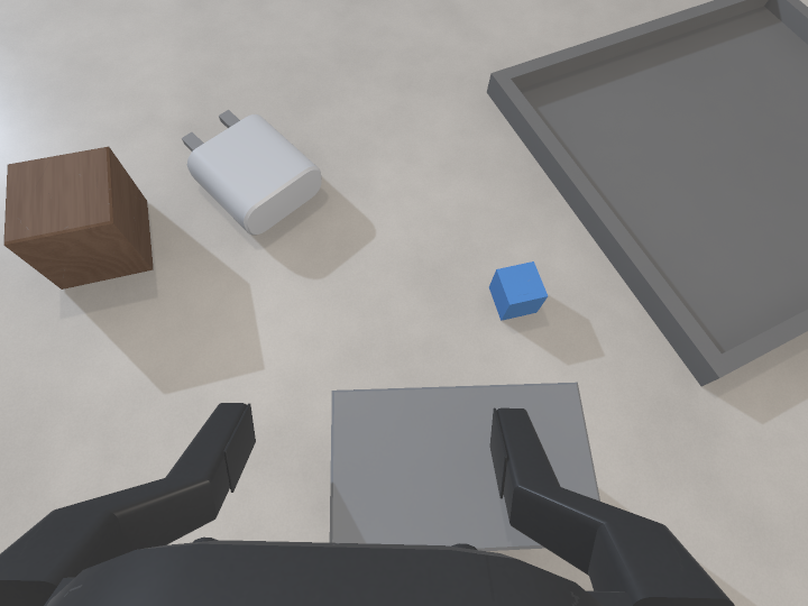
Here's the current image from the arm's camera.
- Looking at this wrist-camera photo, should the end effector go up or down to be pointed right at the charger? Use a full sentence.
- Aiming the end effector at the charger requires, in the camera image, a move up.
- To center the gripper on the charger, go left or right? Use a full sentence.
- With the gripper as reference, the charger sits to the left.
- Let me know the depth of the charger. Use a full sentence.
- The z-distance from the camera to the charger is 23.2 cm.
